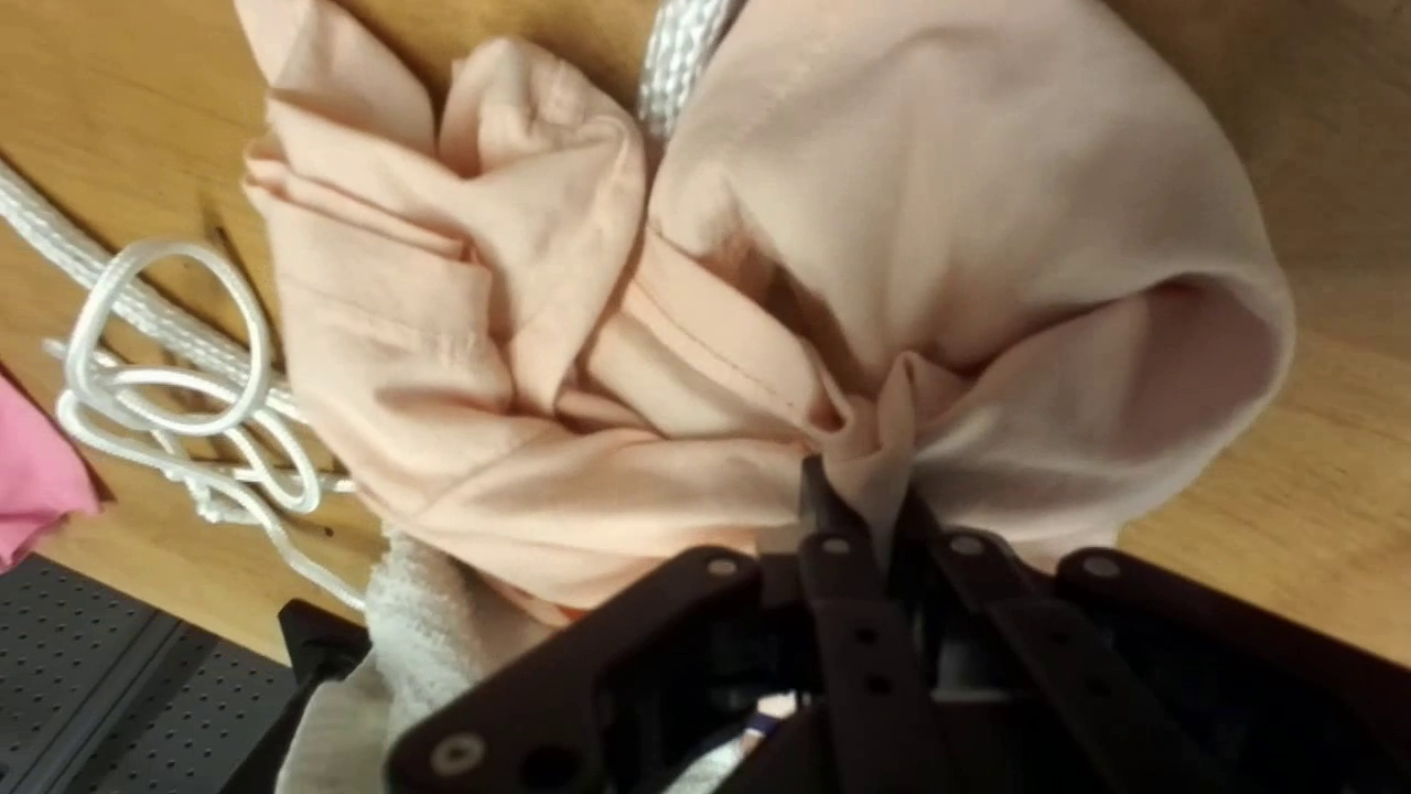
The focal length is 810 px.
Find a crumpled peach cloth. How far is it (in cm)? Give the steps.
Position in the image: (707, 386)
Endpoints: (282, 310), (1291, 310)
Span in the image = 1291 - 282 = 1009 px
True span ≈ 20.5 cm
Distance = focal length × true span / span in the image = 810 × 20.5 / 1009 = 16.5 cm
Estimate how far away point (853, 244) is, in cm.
16.2
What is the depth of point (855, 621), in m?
0.100
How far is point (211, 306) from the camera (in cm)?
28.2
